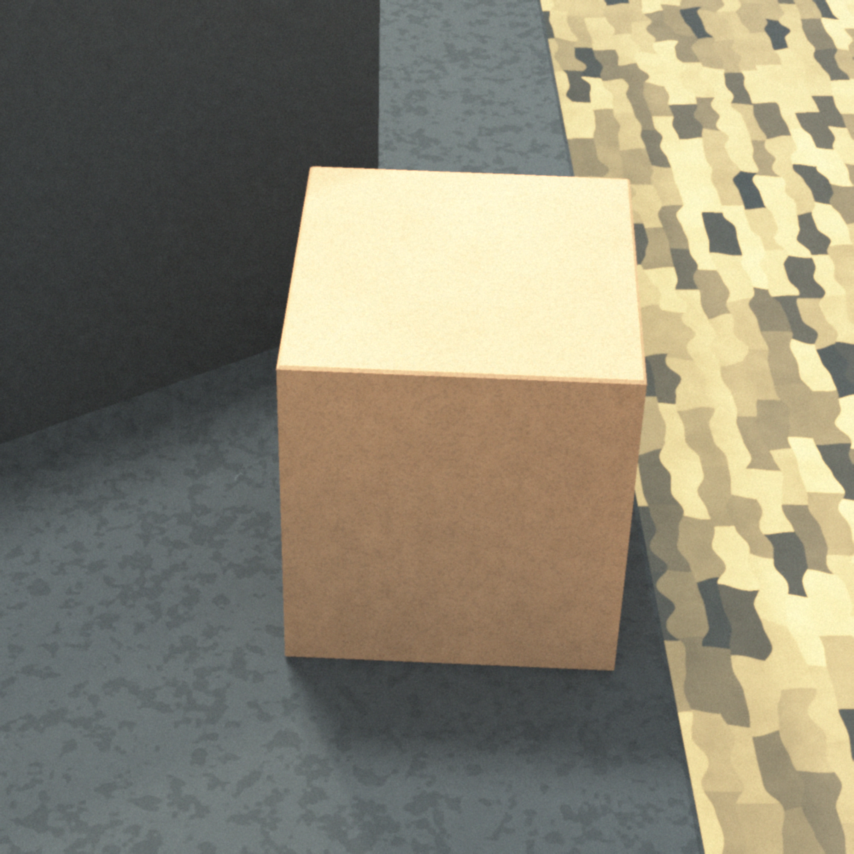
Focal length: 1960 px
(1) What's the camera depth reading for point x=399, y=235, in metres?
Solution: 0.526m.
(2) What's the camera depth reading for point x=570, y=640, in metres?
Solution: 0.531m.
(3) What's the camera depth reading for point x=336, y=600, in metres?
Solution: 0.525m.
(4) What's the camera depth reading for the box seen at x=459, y=418, in metres?
Solution: 0.486m.
